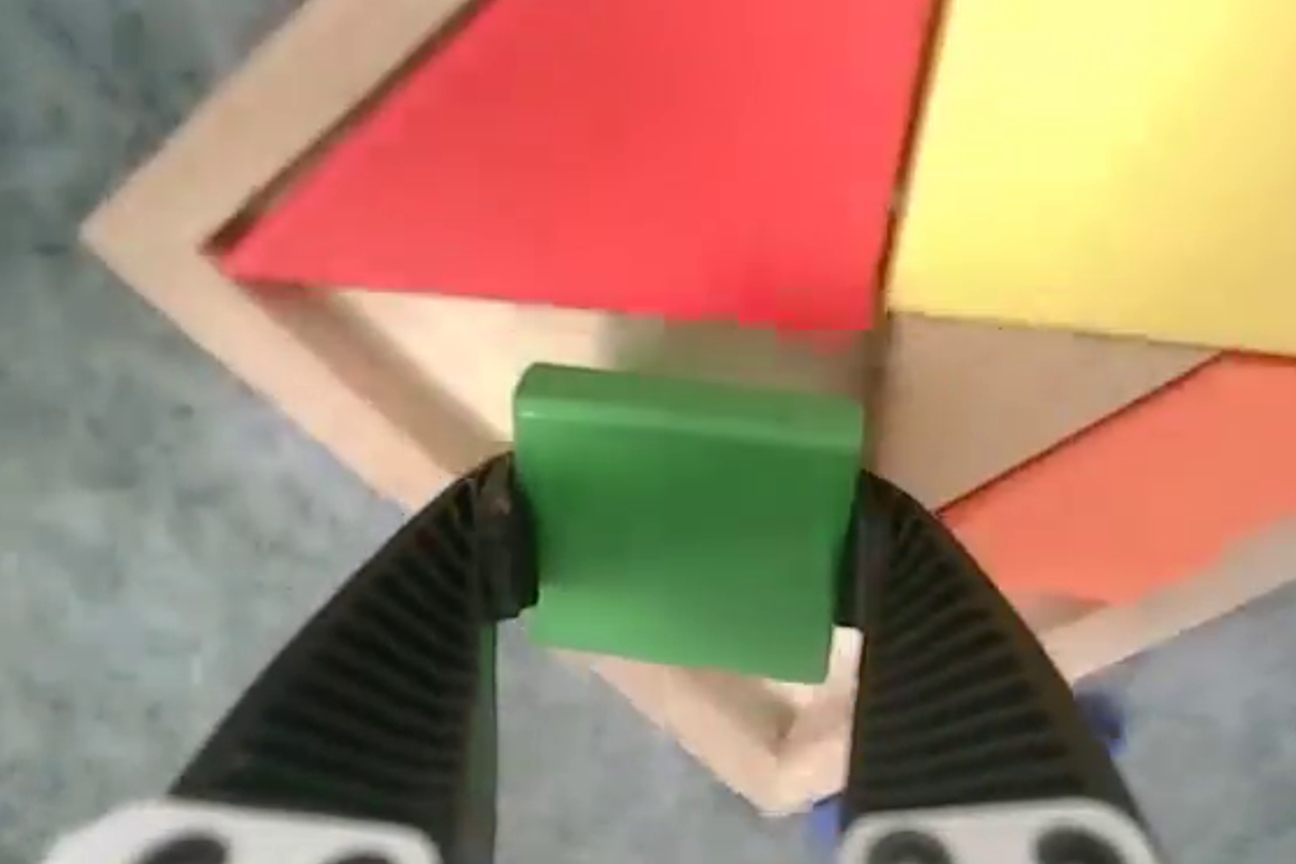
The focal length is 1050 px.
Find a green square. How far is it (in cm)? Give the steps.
Position in the image: (688, 502)
Edge pixels: (532, 507), (841, 541)
Apparent span = √((841 - 532)² + (541 - 507)²) = 311 px
Real span ≈ 3.3 cm
Depth = focal length × real span / apparent span = 1050 × 3.3 / 311 = 11.1 cm
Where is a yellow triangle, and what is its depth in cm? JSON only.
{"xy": [1174, 149], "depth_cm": 10.4}
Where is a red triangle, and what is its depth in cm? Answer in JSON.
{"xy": [663, 131], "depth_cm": 10.6}
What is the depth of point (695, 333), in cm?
12.8
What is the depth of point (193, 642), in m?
0.161
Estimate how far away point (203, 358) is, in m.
0.135
